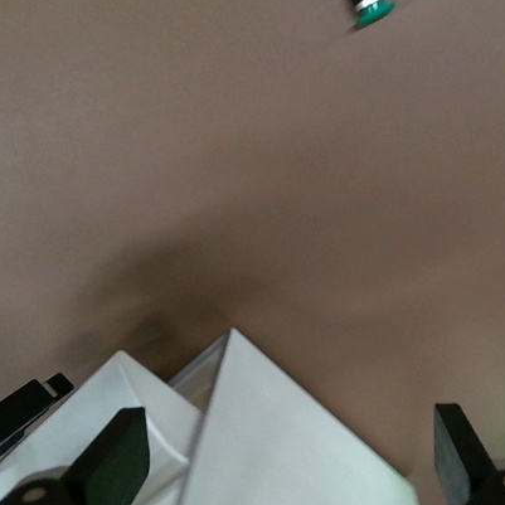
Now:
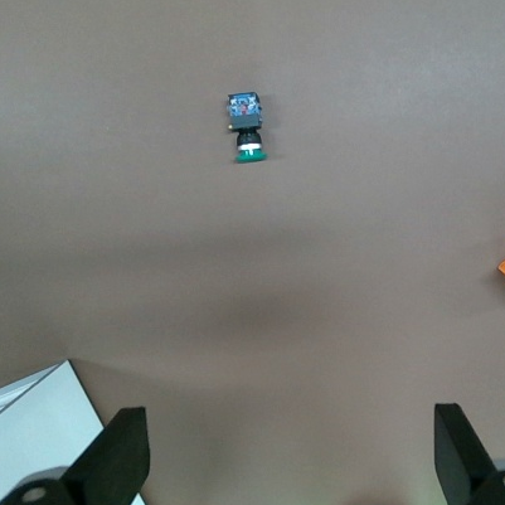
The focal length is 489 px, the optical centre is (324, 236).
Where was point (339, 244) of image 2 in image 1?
out of view
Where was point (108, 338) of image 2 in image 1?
[270, 289]
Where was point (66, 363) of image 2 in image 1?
[234, 330]
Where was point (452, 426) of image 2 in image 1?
on the gripper
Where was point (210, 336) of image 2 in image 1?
[383, 250]
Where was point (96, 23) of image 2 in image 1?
out of view
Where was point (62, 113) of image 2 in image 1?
[126, 45]
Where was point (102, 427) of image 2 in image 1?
[294, 382]
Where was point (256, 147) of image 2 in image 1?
out of view
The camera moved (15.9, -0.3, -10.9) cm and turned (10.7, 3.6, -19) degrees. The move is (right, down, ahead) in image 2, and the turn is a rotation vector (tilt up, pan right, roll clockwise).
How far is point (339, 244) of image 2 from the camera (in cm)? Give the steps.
Match in image 1: out of view, so can't triangulate
Depth by eye ≈ 62.6 cm
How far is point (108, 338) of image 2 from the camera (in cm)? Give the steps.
Match in image 1: (270, 289)
Lens distortion: small
Corrected for the turn = (270, 289) rotated by (-10.7, -3.6, 19) degrees = (206, 357)
Parallax in x = 206 - 108 = 98 px
Pixels from centre = 206 - 324 = -118 px
Depth = (focal length × move right - pixels from centre × move ahead) / parallax = (489 × 15.9 - (-118) × (-10.9)) / 98 = (7775.1 - 1286.2) / 98 = 6488.9 / 98 = 66.2 cm
